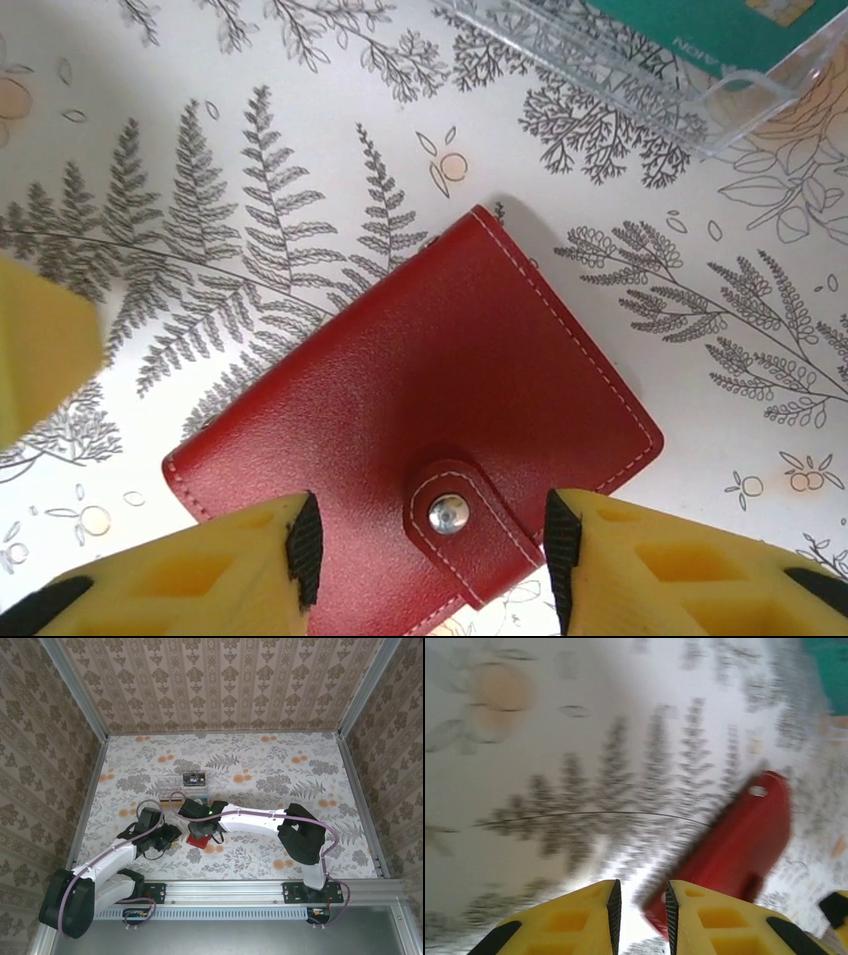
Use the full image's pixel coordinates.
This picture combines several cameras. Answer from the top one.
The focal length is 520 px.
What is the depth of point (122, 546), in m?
0.149
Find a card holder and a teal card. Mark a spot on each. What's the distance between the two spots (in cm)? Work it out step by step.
Card holder: at (398, 399), depth ≈ 12.6 cm
Teal card: at (716, 20), depth ≈ 11.8 cm
Gap in the image plane ≈ 11.5 cm
Depth gap = 12.6 - 11.8 = 0.8 cm
Straight-line distance = √(gap in the image plane² + depth gap²) = √(11.5² + 0.8²) = 11.5 cm
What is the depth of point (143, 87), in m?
0.141
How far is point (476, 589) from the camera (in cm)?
12.5
